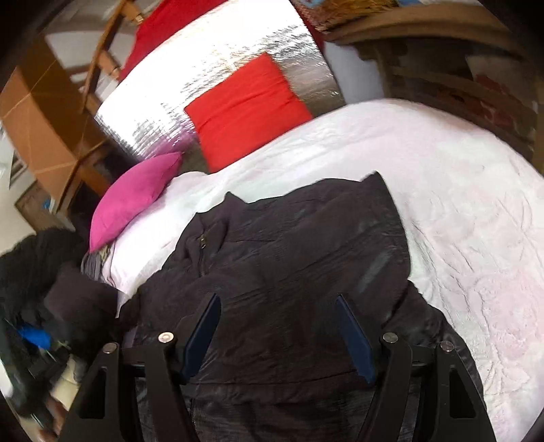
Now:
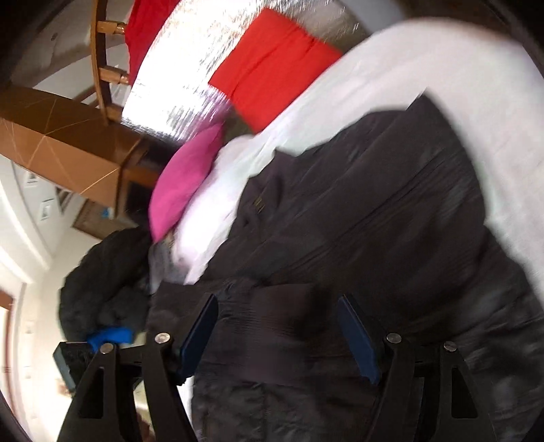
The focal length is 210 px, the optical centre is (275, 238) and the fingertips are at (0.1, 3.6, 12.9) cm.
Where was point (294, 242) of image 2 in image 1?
[235, 280]
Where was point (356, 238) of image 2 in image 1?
[293, 285]
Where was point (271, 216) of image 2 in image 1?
[213, 254]
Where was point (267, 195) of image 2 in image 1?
[212, 234]
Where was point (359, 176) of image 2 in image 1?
[304, 234]
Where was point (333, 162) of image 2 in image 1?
[282, 216]
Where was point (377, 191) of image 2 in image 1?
[318, 248]
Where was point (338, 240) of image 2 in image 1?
[276, 285]
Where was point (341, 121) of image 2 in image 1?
[297, 181]
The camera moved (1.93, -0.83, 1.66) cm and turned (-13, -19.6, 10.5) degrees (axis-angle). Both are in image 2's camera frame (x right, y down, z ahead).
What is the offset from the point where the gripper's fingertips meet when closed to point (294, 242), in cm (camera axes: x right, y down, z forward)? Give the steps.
Same point in image 1: (235, 280)
Lens distortion: small
Without the rotation = (235, 280) rotated by (13, 19.6, -10.5) degrees = (311, 231)
Parallax in x = 311 - 294 = 17 px
Pixels from centre = 311 - 275 = 36 px
Depth = (focal length * move right - pixels from centre * move ahead) / parallax = (210 * 1.93 - 36 * 1.66) / 17 = (405.3 - 59.76) / 17 = 345.54 / 17 = 20.3 cm
Right of the camera = (x - centre x) * depth / focal length = (294 - 275) * 20.3 / 210 = 1.8 cm
Down from the camera = (y - centre y) * depth / focal length = (242 - 238) * 20.3 / 210 = 0.4 cm
Offset = (right, down, depth) - fingertips = (1.8, 0.4, 20.3) - (0.1, 3.6, 12.9) = (1.7, -3.2, 7.4) cm
Between the fingers? no
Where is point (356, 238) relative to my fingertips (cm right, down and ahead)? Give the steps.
Same point in image 1: (293, 285)
Lens distortion: too large to triangulate
Estimated depth ~ 15.4 cm
Right of the camera ~ 6.3 cm
Down from the camera ~ 0.0 cm
Offset = (right, down, depth) - fingertips = (6.3, 0.0, 15.4) - (0.1, 3.6, 12.9) = (6.2, -3.6, 2.5) cm
Between the fingers? no
